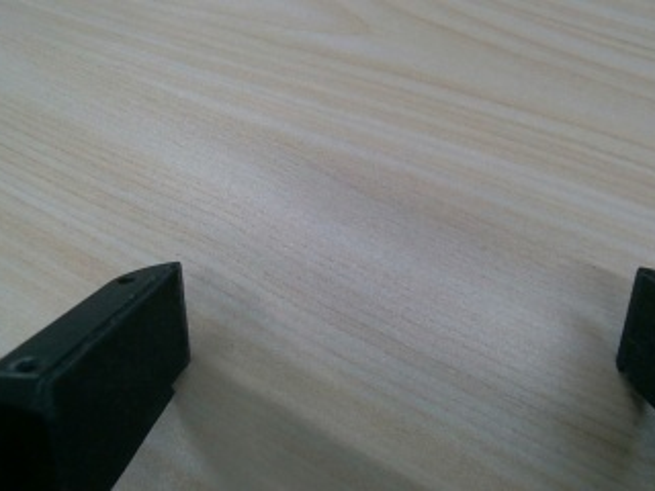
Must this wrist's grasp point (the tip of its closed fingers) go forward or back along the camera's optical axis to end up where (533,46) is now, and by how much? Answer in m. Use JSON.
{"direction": "forward", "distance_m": 0.021}

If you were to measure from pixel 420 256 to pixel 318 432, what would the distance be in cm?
4.5

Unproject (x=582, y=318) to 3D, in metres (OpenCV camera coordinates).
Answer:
(0.057, 0.016, 0.096)

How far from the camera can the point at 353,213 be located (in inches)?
4.41

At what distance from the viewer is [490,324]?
0.320 ft

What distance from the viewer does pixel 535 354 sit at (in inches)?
3.69

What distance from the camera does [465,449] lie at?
8.7cm

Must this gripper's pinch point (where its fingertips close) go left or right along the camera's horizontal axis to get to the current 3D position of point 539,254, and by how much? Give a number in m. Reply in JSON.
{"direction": "right", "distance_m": 0.034}

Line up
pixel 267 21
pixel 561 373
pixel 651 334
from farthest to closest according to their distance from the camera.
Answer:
pixel 267 21 → pixel 561 373 → pixel 651 334

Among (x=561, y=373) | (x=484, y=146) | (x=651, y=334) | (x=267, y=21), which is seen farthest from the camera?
(x=267, y=21)

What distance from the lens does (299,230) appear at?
111mm

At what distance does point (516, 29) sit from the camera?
0.136 metres

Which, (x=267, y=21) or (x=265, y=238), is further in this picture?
(x=267, y=21)

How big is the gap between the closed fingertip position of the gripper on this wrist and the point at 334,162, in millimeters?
33

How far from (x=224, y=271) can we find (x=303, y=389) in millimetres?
34

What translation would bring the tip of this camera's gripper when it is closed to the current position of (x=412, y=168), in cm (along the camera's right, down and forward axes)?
(0.6, -2.7, 0.5)

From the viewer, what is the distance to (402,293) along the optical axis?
10.2cm

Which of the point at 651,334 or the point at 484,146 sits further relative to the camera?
the point at 484,146

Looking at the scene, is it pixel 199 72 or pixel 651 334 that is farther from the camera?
pixel 199 72

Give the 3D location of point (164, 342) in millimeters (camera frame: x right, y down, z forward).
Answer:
(-27, 16, 76)

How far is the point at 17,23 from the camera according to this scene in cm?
15.1

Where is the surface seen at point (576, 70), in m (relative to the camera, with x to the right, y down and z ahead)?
(0.074, -0.052, 0.127)

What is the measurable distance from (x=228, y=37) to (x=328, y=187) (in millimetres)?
65

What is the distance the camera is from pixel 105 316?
6.5 cm

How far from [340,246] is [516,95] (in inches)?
2.73

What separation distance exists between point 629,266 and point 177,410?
10.6 centimetres

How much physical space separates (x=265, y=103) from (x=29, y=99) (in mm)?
70
